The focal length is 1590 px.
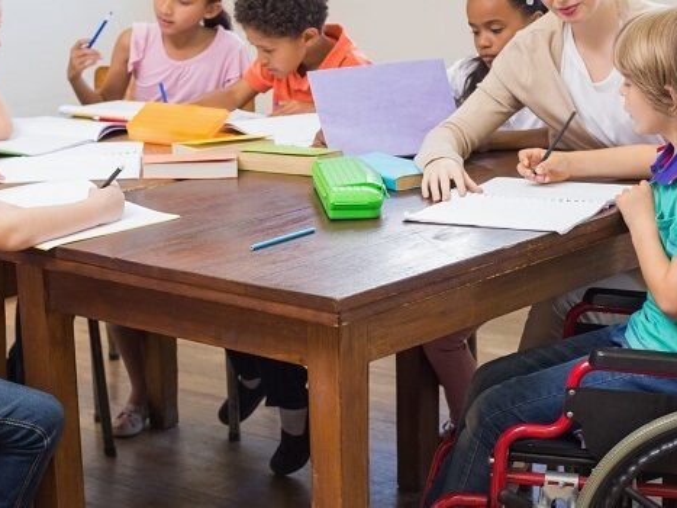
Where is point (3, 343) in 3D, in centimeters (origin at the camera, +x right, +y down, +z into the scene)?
(-47, 13, 225)

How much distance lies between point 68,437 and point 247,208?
0.41 m

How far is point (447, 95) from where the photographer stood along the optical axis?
9.12ft

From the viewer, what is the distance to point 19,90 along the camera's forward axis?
4561 mm

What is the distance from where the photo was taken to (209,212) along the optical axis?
2.21 metres

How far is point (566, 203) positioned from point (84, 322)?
226 cm

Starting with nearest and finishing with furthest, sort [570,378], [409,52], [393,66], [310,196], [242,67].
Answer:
[570,378]
[310,196]
[393,66]
[242,67]
[409,52]

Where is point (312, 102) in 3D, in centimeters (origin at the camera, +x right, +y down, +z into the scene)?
(-5, -32, 335)

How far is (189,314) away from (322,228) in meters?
0.26

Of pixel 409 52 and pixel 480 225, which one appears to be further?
pixel 409 52

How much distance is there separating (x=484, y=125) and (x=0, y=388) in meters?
0.94

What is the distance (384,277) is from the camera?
5.92ft

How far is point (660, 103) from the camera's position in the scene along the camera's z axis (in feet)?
6.57

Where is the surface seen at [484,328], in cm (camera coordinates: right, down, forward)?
(38, 19, 409)

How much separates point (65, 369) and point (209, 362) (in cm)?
162

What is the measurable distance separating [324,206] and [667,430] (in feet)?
1.98

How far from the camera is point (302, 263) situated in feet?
6.16

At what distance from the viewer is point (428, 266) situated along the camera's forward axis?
1.87 m

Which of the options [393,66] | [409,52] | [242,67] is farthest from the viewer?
[409,52]

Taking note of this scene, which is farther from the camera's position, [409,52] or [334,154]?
[409,52]

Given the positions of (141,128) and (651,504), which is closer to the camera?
(651,504)

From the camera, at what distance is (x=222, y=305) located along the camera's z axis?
1.89 m

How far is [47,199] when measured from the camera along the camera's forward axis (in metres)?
2.27
